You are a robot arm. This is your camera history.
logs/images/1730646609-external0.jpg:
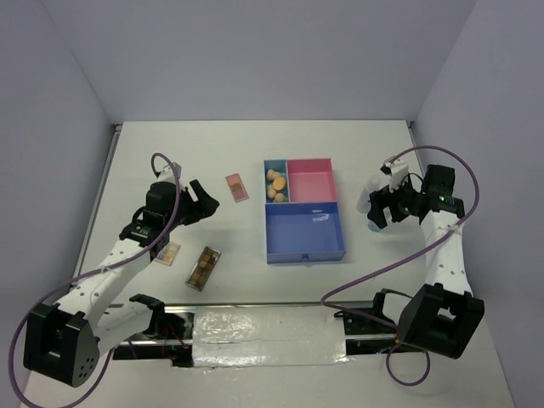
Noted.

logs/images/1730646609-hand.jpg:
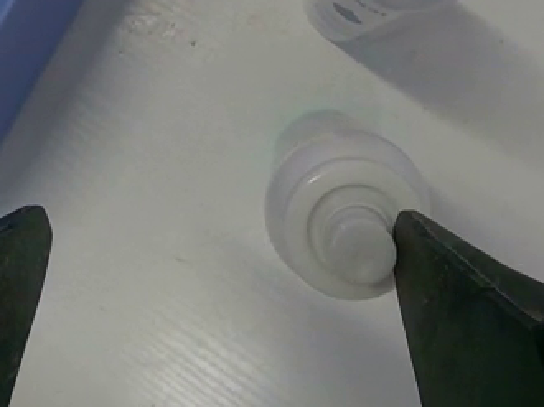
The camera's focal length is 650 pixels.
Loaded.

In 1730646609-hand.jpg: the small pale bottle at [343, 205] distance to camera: 15.7 centimetres.
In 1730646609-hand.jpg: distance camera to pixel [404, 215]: 14.6 centimetres.
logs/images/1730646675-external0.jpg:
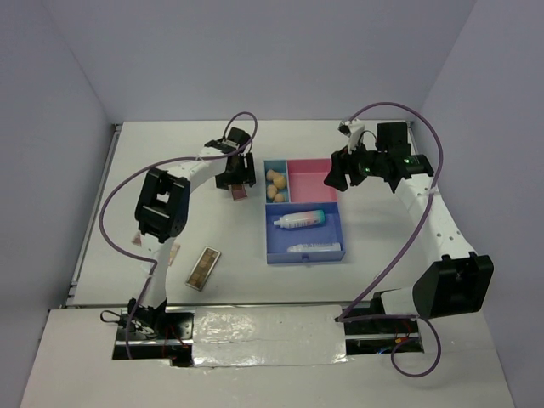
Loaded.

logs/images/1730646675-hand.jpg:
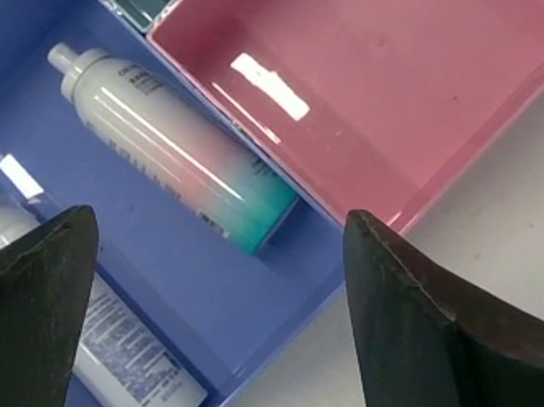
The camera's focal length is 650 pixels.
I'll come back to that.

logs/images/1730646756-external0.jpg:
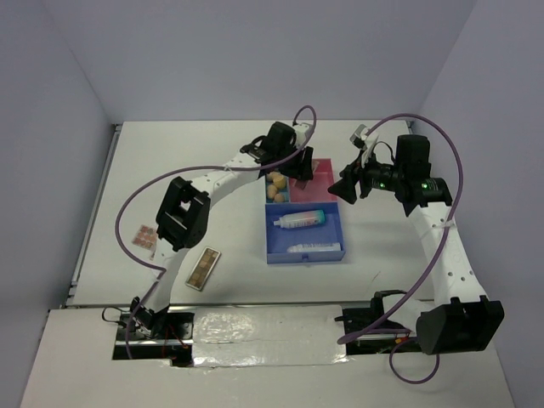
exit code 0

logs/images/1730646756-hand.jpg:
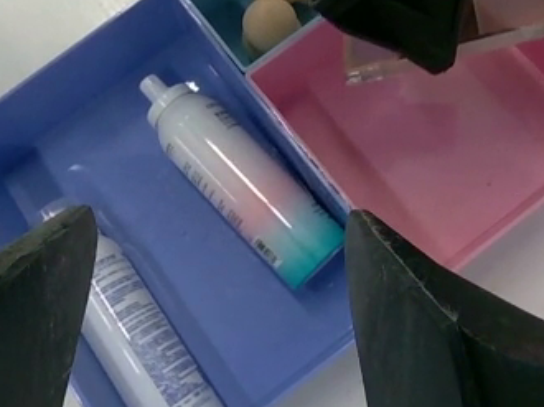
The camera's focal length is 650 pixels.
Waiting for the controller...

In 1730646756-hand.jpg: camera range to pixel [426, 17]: 27.6 centimetres.
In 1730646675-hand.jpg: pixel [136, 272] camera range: 37.3 centimetres.
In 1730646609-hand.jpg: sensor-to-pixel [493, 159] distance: 29.1 centimetres.
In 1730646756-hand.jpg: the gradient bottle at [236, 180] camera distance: 36.6 centimetres.
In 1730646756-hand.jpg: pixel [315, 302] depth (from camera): 39.4 centimetres.
